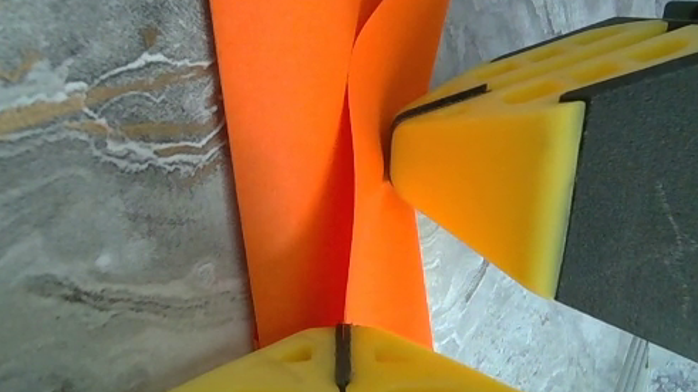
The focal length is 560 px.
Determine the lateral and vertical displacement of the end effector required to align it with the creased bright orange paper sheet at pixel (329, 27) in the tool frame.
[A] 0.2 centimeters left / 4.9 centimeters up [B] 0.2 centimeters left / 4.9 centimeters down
A

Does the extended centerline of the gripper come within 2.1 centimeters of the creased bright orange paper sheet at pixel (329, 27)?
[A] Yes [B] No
B

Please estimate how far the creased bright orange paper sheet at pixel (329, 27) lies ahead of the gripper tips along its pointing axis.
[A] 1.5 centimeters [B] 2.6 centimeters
B

